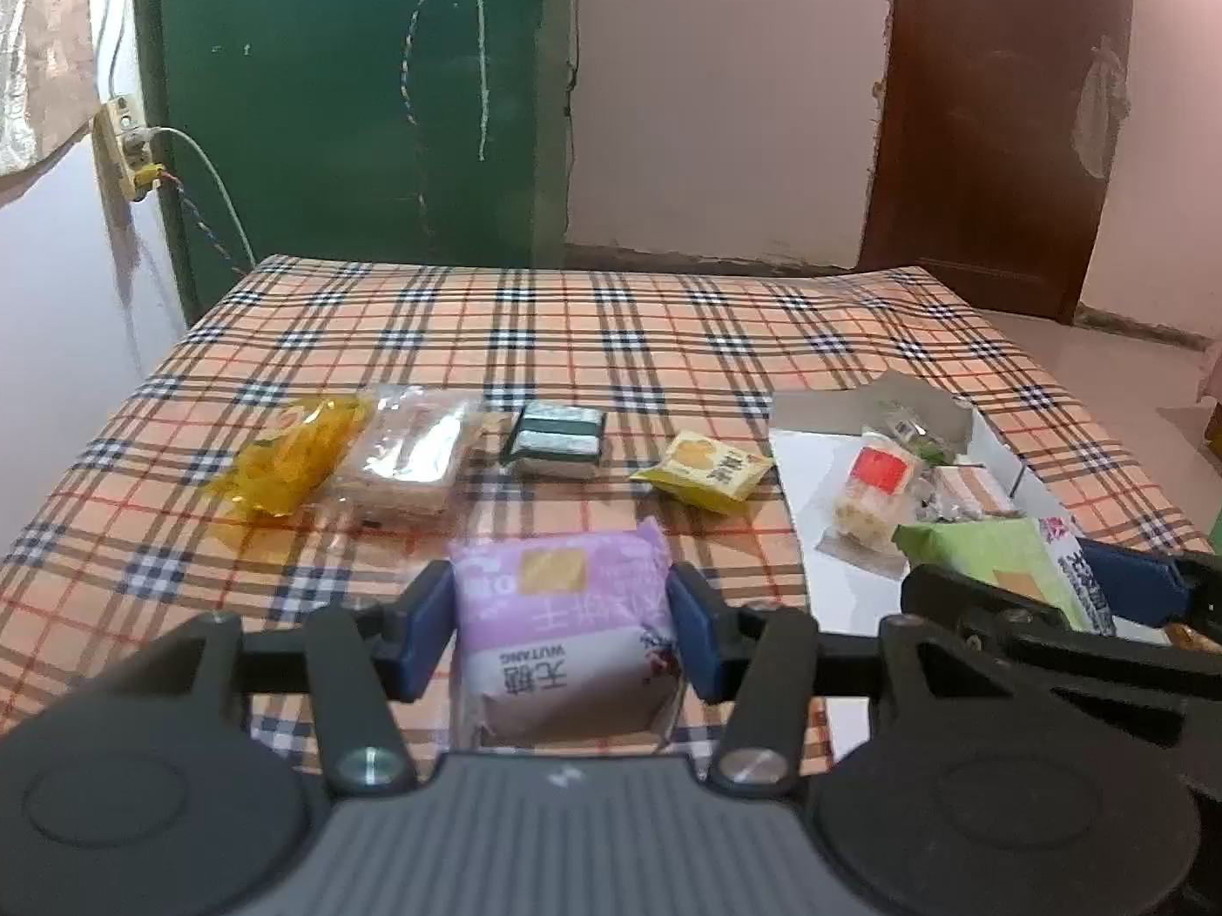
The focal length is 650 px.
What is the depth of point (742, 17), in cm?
135.8
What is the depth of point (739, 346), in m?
0.569
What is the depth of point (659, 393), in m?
0.498
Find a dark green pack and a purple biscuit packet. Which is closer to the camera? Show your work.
Dark green pack: pixel (555, 437), depth: about 40.1 cm
Purple biscuit packet: pixel (559, 633), depth: about 12.7 cm
Depths: 12.7 < 40.1
Closer: purple biscuit packet
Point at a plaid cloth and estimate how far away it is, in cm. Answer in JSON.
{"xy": [568, 337], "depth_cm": 57.0}
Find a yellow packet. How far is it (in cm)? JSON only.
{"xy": [293, 454], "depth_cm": 34.6}
